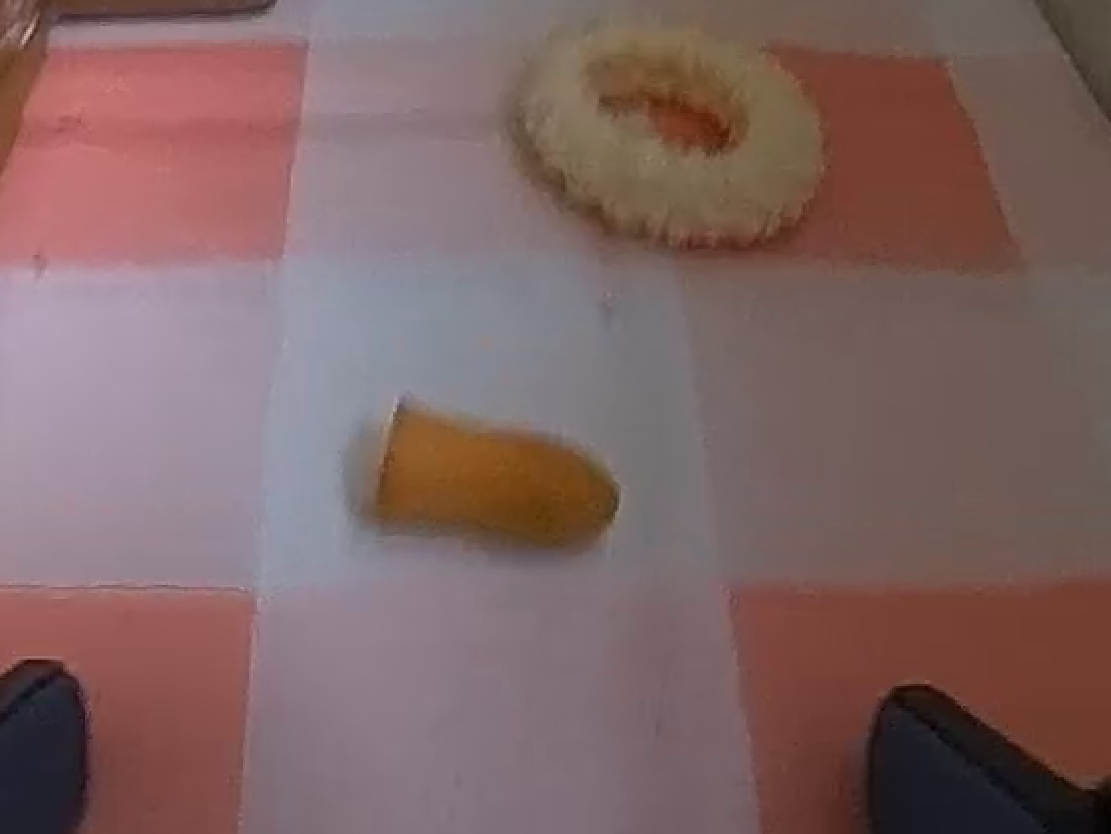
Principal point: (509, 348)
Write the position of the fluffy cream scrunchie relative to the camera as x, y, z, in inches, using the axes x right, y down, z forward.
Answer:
[0.6, -1.4, 8.7]
